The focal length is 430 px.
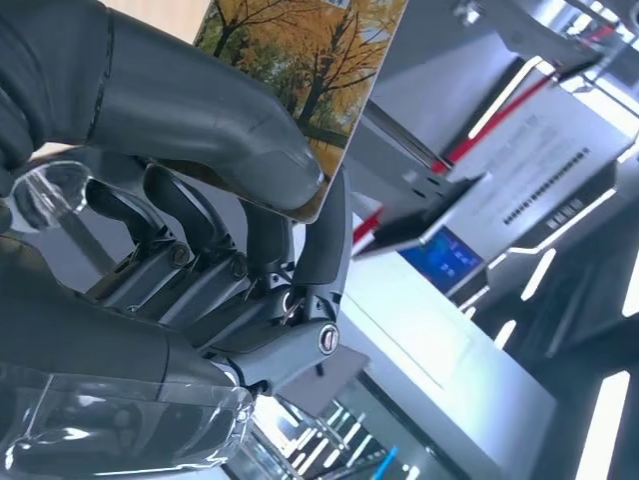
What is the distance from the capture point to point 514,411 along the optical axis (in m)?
3.338

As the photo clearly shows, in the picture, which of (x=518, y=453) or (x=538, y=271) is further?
(x=538, y=271)

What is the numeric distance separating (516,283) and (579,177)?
5.050 ft

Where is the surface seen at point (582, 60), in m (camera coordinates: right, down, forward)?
(1.744, -1.191, 2.906)

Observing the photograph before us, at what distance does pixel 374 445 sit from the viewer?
3.671 metres

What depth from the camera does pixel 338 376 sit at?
59.82 inches

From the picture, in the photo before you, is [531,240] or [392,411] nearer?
[392,411]

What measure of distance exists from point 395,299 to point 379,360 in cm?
51.8

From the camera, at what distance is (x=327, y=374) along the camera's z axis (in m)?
1.535

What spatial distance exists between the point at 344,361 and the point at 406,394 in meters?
2.093

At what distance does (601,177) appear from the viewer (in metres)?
5.401

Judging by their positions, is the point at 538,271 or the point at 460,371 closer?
the point at 460,371

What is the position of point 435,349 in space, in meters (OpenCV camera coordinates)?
(0.923, 0.873, 3.446)

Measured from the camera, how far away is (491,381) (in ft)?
11.250

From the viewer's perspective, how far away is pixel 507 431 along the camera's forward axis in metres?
3.230

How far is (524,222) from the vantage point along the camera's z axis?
5.826m

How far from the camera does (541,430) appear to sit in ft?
10.881

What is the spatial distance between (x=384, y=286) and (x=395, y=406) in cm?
103.9

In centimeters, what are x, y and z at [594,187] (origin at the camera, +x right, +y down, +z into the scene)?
(342.5, -65.4, 544.9)

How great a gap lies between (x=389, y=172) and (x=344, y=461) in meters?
3.085

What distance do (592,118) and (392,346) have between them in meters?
4.060
